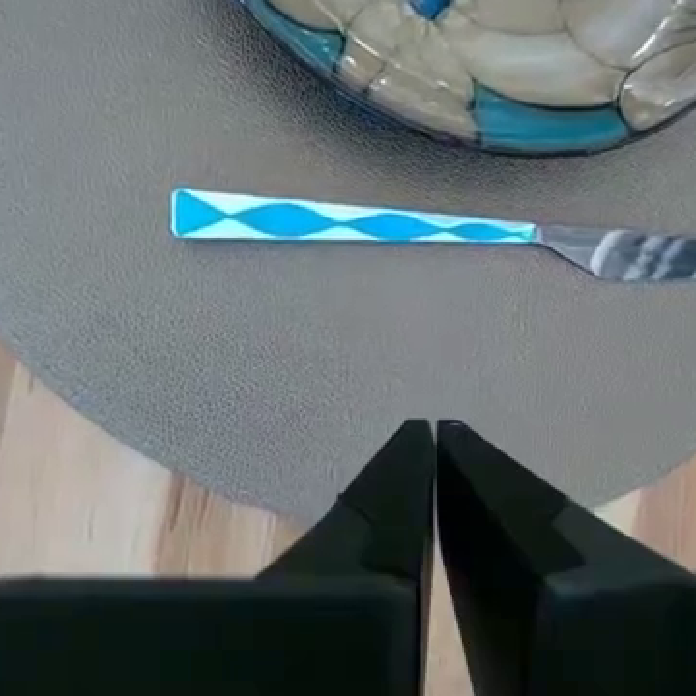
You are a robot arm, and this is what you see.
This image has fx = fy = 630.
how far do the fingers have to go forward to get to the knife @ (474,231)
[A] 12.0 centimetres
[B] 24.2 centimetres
[A]

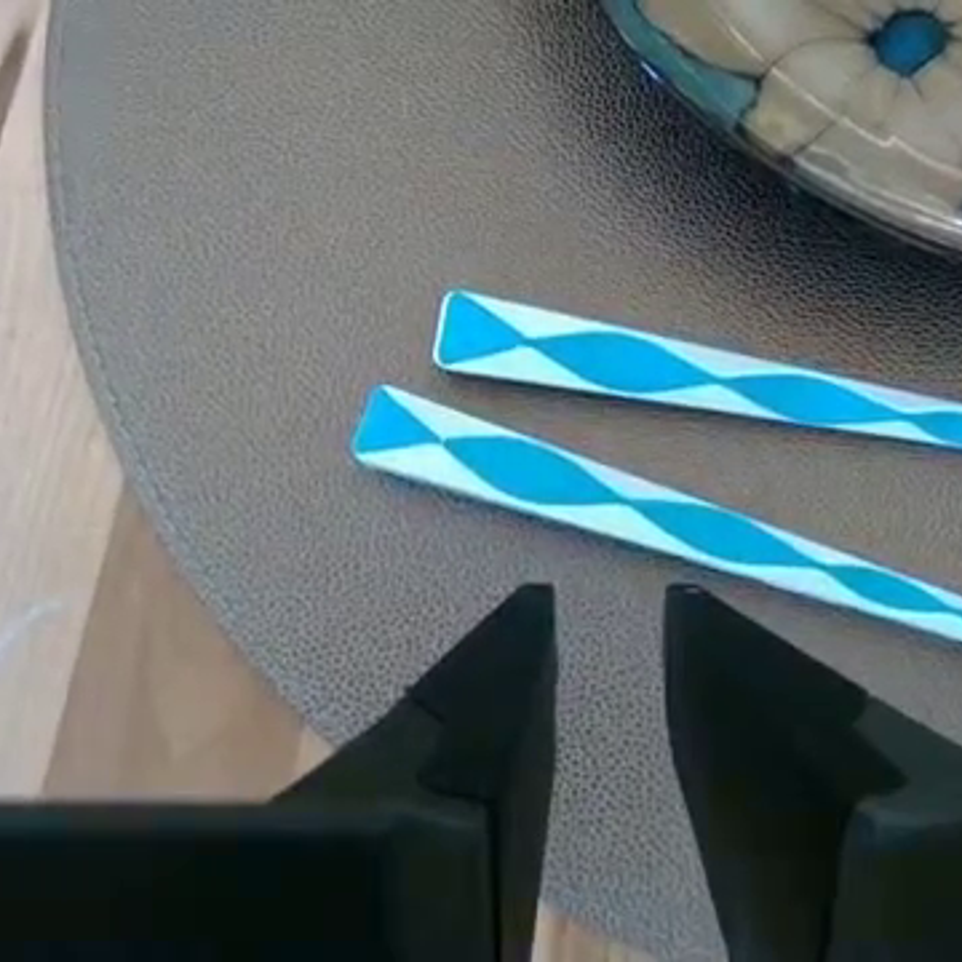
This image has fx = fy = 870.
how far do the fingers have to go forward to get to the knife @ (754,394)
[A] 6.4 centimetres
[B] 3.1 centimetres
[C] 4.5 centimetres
[A]

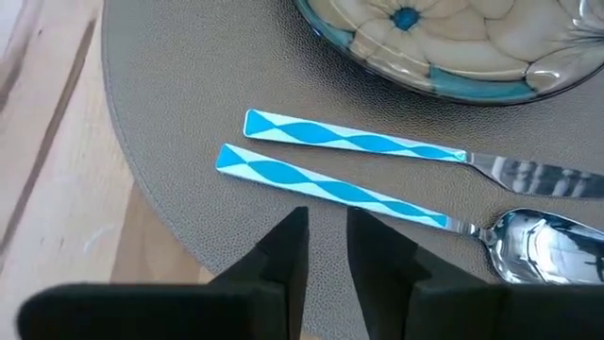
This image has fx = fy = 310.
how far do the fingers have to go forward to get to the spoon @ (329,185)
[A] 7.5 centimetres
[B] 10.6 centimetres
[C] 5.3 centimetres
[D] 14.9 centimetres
[C]

